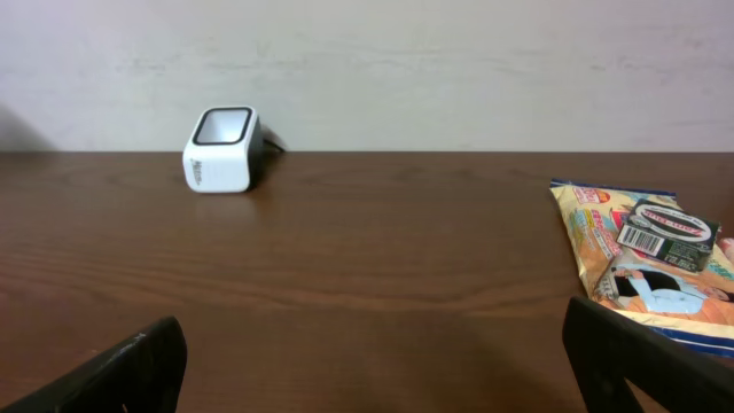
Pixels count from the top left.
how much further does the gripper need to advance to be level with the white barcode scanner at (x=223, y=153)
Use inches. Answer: 15.6in
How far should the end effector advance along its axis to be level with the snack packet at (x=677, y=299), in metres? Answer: 0.154m
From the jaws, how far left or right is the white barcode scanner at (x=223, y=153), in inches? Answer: Left by 7.3in
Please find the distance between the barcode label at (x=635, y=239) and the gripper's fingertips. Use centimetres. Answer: 33.0cm
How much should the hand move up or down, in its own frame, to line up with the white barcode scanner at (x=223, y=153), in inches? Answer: Down by 2.7in
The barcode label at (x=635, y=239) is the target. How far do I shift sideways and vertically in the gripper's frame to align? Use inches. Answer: Right by 9.3in, down by 3.5in
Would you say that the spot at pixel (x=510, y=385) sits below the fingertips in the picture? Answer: Yes
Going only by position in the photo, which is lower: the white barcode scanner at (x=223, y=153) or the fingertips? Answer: The fingertips
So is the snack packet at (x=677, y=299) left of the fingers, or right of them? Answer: Right
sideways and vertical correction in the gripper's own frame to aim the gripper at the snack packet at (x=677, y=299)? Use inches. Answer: Right by 9.3in, down by 4.3in
